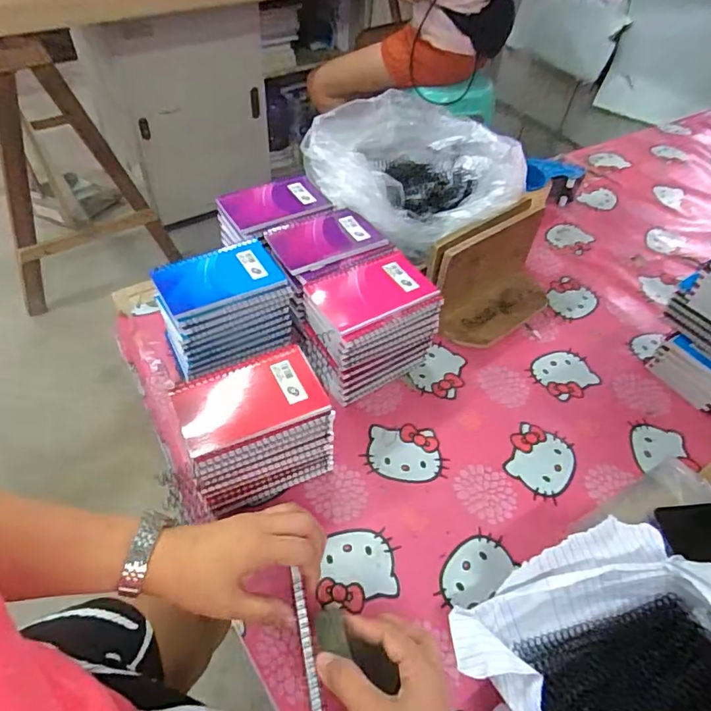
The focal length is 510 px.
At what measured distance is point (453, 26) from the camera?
1371 millimetres

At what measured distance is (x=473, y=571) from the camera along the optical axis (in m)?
0.491

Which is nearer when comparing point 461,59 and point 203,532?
point 203,532

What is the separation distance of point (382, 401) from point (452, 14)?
127.8 centimetres

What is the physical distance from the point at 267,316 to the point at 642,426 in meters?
0.461

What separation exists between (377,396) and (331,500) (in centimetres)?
14.5

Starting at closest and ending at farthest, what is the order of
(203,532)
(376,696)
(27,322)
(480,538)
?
(376,696) < (203,532) < (480,538) < (27,322)

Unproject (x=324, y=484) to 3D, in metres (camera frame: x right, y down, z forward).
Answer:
(-0.033, 0.137, 0.543)

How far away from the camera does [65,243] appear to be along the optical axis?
147.5cm

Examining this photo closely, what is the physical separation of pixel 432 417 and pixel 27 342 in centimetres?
144.5

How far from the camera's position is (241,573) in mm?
381

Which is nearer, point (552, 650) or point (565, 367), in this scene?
point (552, 650)

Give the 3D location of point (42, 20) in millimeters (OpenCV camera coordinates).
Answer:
(-707, -756, 1156)

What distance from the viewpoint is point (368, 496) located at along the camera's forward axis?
0.540 metres

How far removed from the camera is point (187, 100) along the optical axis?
5.454ft

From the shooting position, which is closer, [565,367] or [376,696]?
[376,696]

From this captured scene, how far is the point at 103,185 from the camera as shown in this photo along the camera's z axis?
6.601 ft

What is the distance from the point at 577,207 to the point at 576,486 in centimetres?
56.0

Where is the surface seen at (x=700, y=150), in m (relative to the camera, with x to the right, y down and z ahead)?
(0.712, -0.423, 1.055)

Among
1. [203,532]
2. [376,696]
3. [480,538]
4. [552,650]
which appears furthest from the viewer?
[480,538]

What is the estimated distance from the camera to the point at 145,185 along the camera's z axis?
1930 mm

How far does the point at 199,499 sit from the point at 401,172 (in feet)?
1.815

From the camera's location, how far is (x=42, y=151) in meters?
1.905
